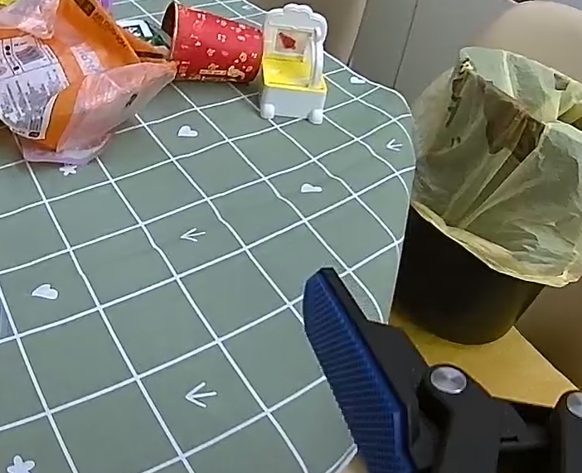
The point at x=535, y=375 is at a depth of 57.3 centimetres.
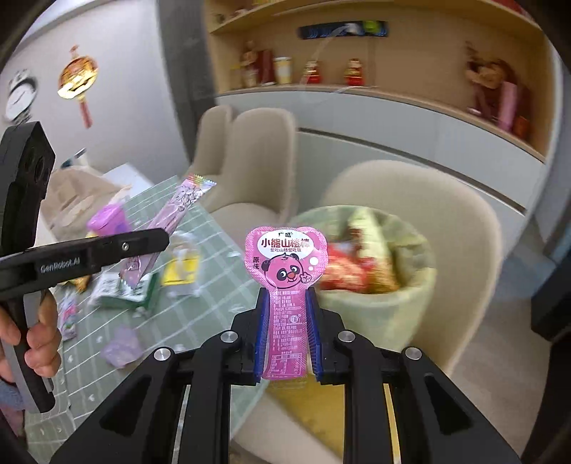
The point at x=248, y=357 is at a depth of 7.1 centimetres.
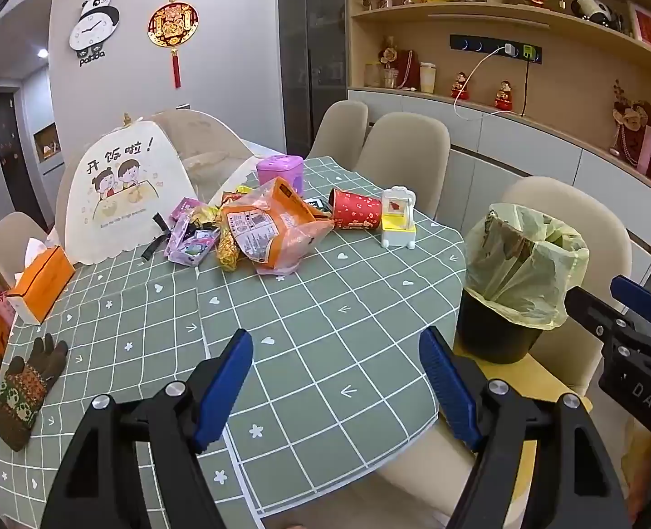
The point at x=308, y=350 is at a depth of 30.0 centimetres.
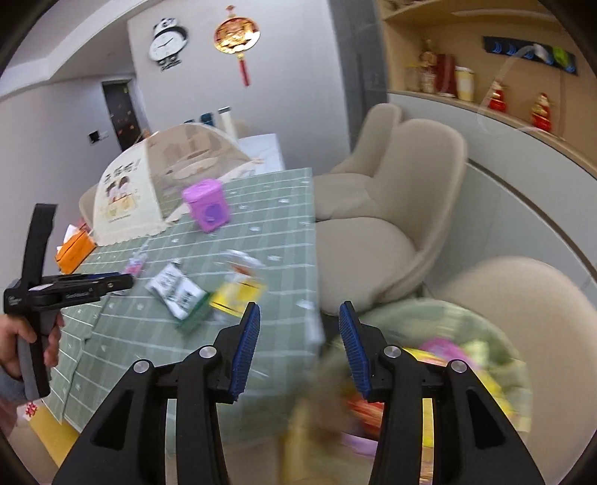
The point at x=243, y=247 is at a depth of 41.6 centimetres.
